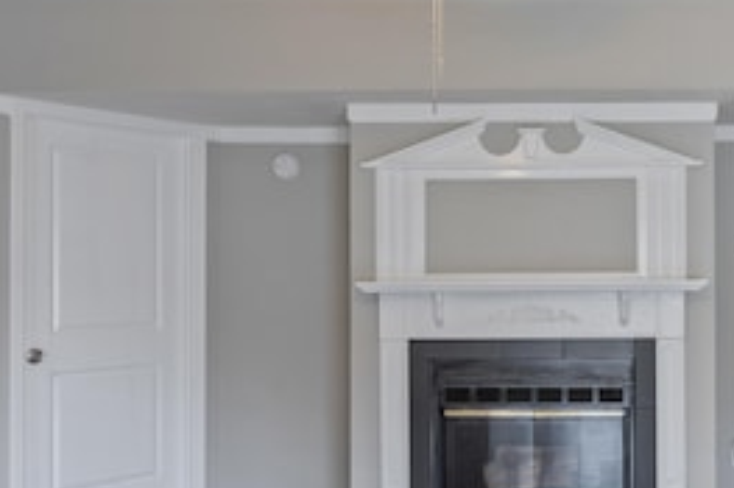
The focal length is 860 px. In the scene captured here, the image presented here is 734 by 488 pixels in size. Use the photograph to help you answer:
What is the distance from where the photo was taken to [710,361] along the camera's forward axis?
11.7ft

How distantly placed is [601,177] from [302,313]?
171 centimetres

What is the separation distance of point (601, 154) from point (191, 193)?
6.81ft

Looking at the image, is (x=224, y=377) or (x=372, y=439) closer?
(x=372, y=439)

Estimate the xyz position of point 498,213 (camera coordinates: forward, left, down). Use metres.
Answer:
(3.76, -0.60, -0.14)

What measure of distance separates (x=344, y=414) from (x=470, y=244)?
48.3 inches

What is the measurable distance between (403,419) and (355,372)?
298 millimetres

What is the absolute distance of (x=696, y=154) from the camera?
3.56 metres

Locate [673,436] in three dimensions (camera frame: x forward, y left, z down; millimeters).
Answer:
(3525, -1336, 841)

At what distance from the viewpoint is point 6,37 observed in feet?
12.3

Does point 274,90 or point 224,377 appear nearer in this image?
point 274,90

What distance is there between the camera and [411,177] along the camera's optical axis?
3797mm

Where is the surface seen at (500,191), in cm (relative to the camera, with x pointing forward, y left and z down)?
(376, -61, -23)

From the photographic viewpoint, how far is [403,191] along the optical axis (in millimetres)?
3801

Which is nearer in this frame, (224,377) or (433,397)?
(433,397)

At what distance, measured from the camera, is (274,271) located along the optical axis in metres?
4.52

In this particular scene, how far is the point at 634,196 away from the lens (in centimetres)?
362

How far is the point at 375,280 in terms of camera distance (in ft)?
12.4

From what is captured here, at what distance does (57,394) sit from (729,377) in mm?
3160

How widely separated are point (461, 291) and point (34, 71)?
1918 millimetres

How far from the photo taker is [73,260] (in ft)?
13.6
